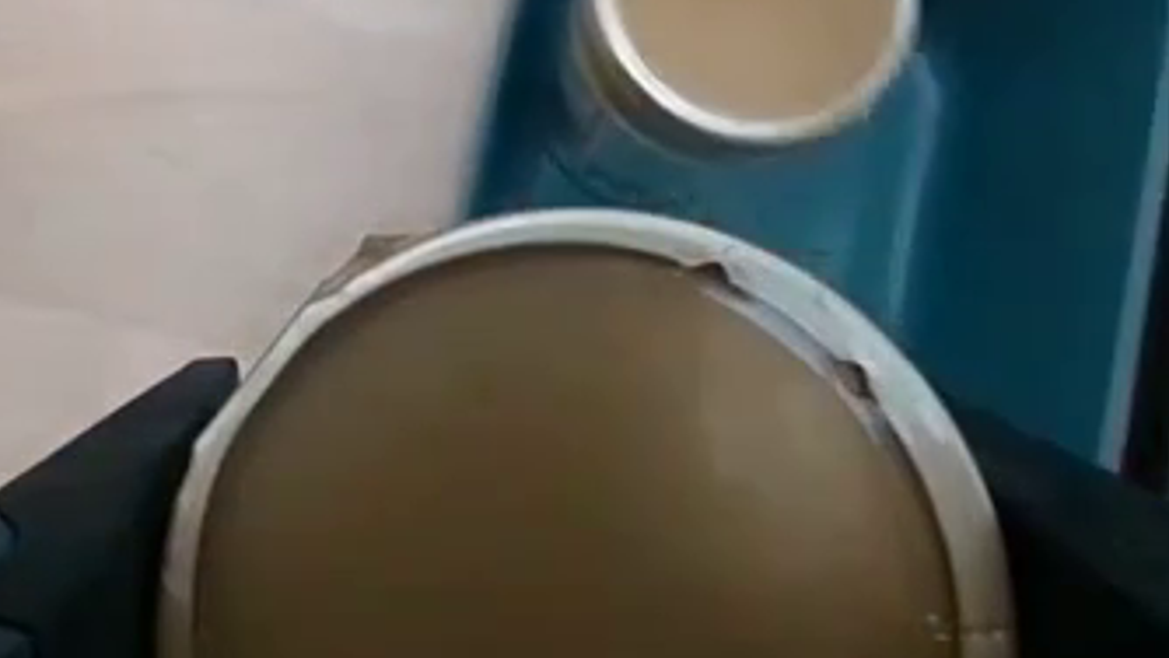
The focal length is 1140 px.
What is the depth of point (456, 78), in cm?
31.5
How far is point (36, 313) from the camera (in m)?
0.309
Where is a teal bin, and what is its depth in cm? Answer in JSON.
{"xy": [974, 204], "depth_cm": 29.5}
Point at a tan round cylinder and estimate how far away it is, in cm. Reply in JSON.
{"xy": [586, 586], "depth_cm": 7.1}
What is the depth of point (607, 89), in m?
0.216
